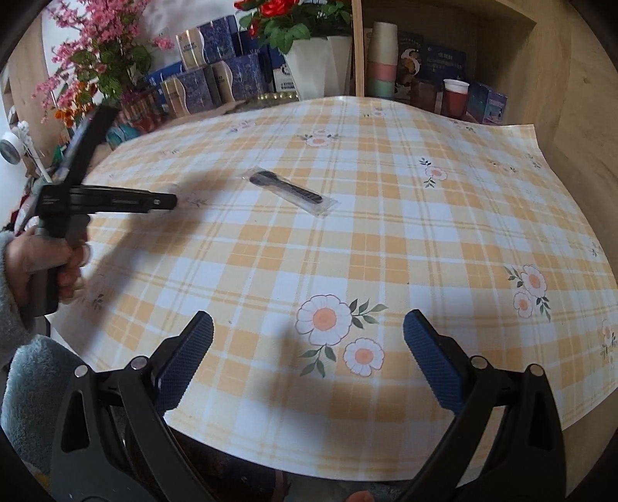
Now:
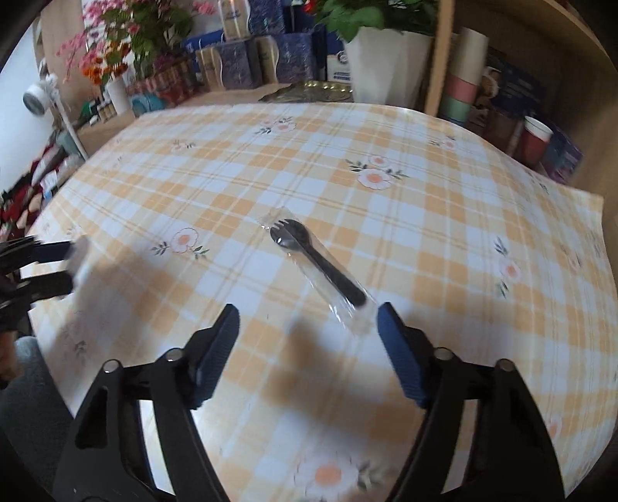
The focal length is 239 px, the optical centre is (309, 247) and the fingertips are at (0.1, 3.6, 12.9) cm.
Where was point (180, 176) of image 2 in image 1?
[173, 170]
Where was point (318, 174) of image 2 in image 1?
[277, 146]
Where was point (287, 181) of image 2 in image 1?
[256, 154]
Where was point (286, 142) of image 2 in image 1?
[251, 134]
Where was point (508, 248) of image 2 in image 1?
[431, 162]
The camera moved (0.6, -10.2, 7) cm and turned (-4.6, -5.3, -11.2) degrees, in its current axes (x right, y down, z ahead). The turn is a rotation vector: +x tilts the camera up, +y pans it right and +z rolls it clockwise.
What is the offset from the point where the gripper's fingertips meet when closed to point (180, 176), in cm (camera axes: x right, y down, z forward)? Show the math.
In image 1: (173, 170)
Lens distortion: too large to triangulate
Depth by eye ≈ 27.3 cm
Right of the camera ≈ -17.1 cm
Down from the camera ≈ -9.4 cm
From the fingertips = (right, down, depth) - fingertips = (-17.1, -9.4, 27.3) - (0.1, 3.6, 12.9) = (-17.2, -13.0, 14.4) cm
Would the fingertips close on that exact spot? no
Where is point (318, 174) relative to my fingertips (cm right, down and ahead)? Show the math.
In image 1: (277, 146)
Lens distortion: too large to triangulate
Depth by eye ≈ 25.5 cm
Right of the camera ≈ 1.0 cm
Down from the camera ≈ -8.1 cm
From the fingertips = (right, down, depth) - fingertips = (1.0, -8.1, 25.5) - (0.1, 3.6, 12.9) = (0.9, -11.7, 12.6) cm
Would the fingertips close on that exact spot? no
